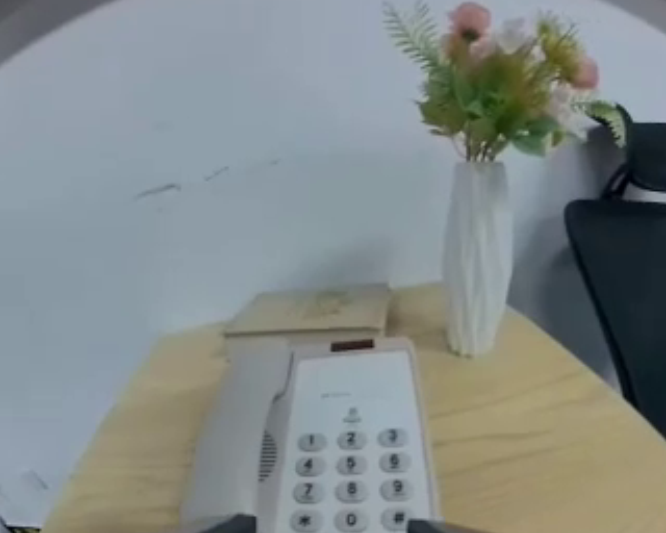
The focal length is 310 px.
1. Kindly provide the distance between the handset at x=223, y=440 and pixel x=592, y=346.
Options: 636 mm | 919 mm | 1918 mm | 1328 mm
919 mm
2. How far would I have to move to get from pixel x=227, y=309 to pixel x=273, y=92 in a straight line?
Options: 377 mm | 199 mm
377 mm
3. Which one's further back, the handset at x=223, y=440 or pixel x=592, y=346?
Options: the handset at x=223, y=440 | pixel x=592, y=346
pixel x=592, y=346
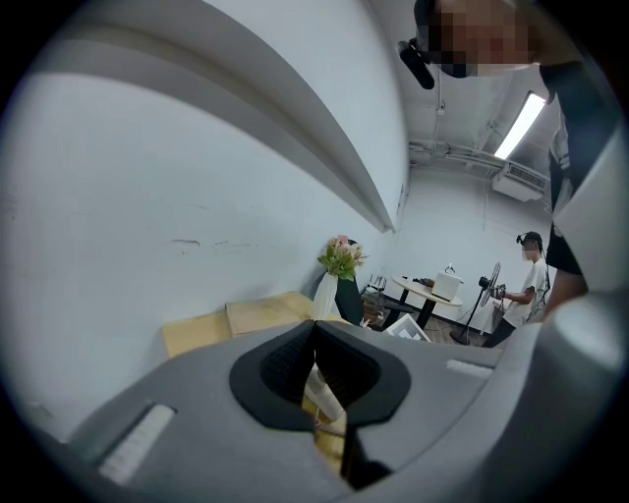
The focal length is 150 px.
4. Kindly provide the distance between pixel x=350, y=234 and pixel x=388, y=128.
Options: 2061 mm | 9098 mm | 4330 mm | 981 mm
981 mm
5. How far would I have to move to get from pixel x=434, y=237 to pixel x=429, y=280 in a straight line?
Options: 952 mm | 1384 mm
1384 mm
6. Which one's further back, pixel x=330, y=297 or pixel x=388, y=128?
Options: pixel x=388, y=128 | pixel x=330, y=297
pixel x=388, y=128
